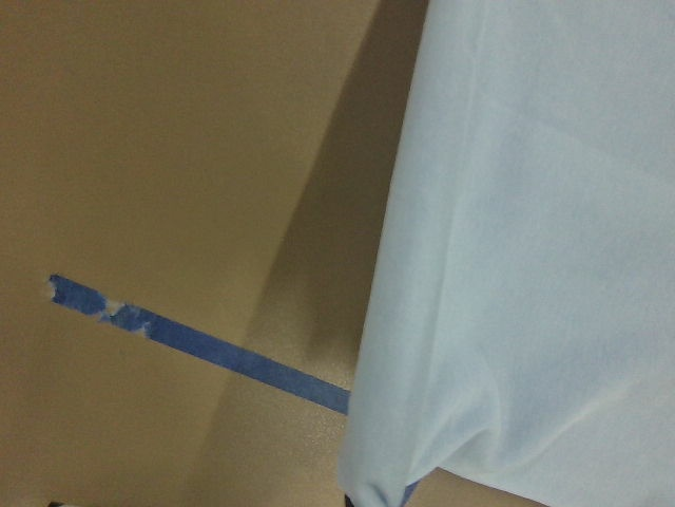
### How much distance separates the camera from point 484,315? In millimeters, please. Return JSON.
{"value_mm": 190}

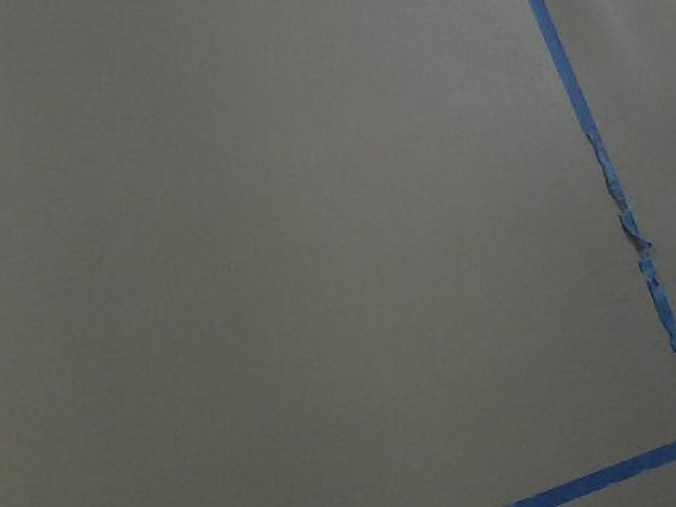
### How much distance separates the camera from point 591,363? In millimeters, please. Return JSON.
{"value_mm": 448}

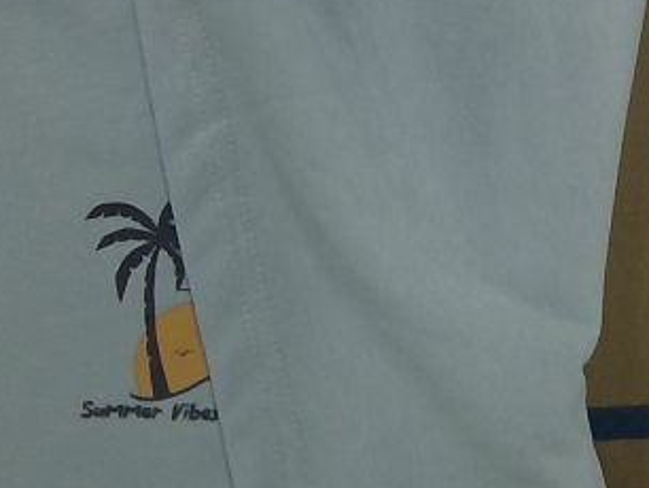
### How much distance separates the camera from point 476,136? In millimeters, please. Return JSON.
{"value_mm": 284}

